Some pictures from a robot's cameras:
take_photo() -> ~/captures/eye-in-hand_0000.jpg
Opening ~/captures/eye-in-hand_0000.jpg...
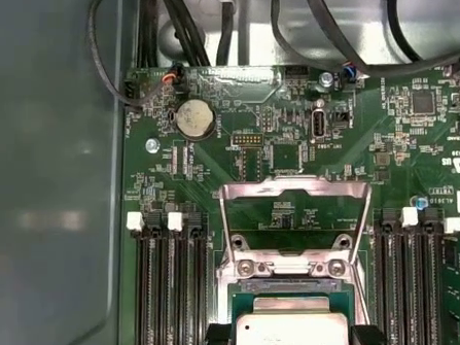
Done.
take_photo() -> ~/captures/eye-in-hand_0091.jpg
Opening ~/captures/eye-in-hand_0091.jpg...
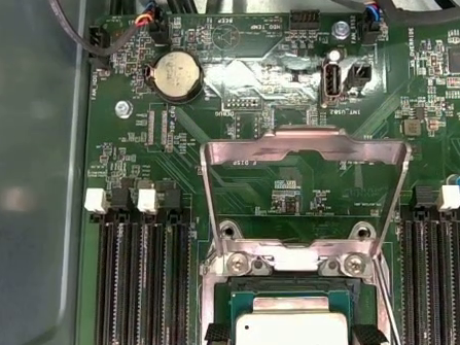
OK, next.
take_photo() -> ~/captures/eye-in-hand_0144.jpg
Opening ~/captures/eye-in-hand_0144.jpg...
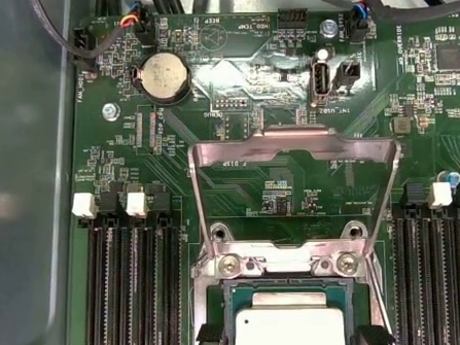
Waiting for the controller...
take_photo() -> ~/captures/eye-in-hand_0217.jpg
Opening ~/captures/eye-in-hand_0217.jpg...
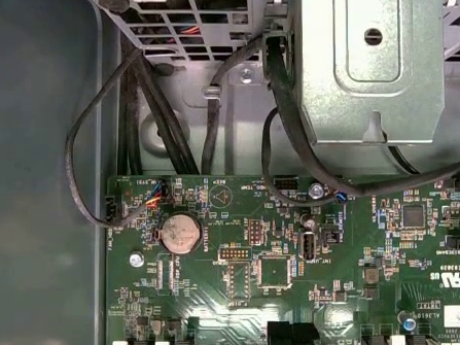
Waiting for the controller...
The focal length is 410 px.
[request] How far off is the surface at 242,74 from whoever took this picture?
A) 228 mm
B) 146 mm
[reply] A
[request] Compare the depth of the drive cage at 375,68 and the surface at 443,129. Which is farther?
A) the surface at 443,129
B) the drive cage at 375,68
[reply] A
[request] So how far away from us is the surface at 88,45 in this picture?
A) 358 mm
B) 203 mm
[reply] B
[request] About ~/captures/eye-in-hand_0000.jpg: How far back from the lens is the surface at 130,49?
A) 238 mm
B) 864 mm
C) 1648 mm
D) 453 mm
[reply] A
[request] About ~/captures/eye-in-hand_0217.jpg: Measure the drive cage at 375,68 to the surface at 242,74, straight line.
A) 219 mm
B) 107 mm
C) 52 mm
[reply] B
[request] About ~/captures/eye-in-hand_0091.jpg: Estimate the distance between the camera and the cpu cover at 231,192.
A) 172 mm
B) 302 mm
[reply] A
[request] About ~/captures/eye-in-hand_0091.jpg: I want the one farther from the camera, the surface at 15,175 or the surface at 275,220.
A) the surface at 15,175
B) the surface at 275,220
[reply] B
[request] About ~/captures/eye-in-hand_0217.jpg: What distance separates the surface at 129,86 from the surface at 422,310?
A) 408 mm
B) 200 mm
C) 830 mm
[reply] B
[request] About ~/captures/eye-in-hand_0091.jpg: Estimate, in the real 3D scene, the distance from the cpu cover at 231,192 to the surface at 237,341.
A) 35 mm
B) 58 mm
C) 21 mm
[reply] B
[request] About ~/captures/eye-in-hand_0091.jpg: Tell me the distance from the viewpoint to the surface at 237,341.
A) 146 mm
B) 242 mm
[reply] A
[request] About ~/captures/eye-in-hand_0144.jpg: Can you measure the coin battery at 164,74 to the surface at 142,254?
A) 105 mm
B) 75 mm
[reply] B
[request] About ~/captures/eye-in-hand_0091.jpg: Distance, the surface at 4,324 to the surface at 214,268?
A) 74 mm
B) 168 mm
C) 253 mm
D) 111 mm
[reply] A
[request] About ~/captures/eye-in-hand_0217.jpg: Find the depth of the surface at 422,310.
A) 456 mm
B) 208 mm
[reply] B
